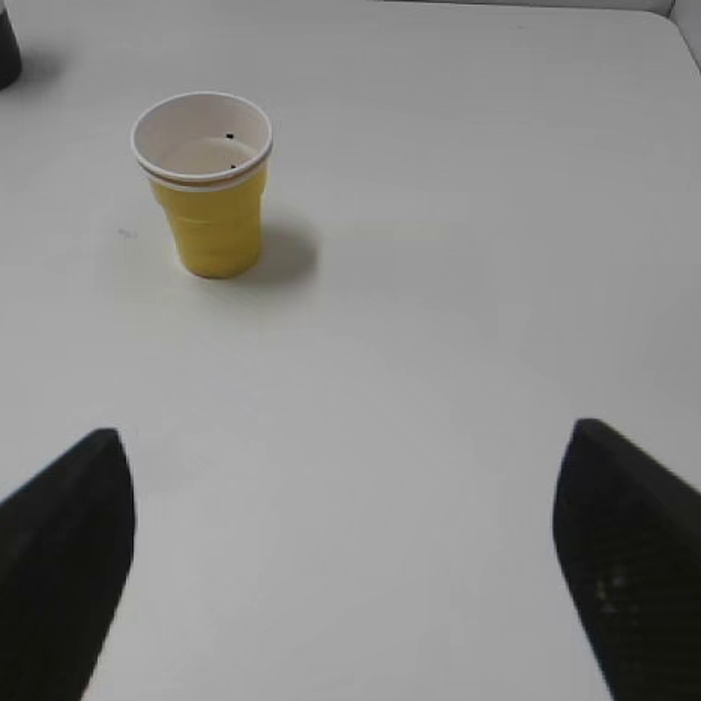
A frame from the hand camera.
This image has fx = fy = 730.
Query: Side of the cup with respect to the end effector: left or right?
Result: Left
Query: How much more forward travel do the fingers need to be level with the cup in inches?
Result: 12 inches
